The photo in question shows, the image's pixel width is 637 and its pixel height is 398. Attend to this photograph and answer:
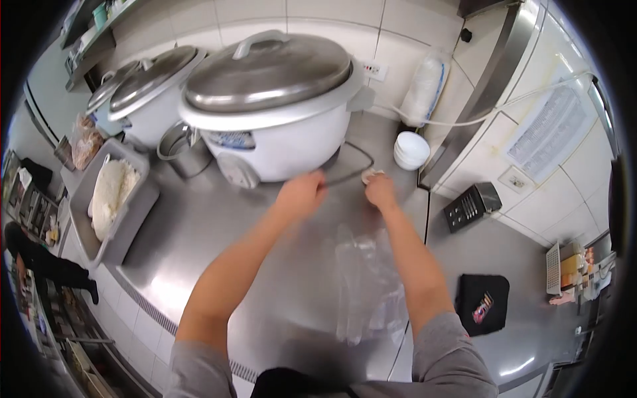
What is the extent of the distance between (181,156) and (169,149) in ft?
0.374

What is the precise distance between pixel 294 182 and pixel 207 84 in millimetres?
285

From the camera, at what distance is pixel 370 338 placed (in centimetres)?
36.8

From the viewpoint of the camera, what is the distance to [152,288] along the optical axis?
0.398 metres

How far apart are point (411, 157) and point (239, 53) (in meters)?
0.520

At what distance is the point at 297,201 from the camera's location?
1.108ft

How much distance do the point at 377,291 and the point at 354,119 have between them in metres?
0.634

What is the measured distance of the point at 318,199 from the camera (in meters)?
0.372

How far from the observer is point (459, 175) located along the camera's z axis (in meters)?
0.466

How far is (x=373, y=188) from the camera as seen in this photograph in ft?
1.540

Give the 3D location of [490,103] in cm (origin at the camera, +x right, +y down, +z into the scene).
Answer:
(35.4, -20.3, 25.5)

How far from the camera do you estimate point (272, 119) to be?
1.022 ft

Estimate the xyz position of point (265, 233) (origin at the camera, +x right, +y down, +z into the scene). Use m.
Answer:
(-0.075, 0.044, 0.305)

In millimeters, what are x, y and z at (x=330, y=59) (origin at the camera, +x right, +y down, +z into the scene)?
(33, -304, 347)

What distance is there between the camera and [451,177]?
0.489 m

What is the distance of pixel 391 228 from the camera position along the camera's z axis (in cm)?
38.9
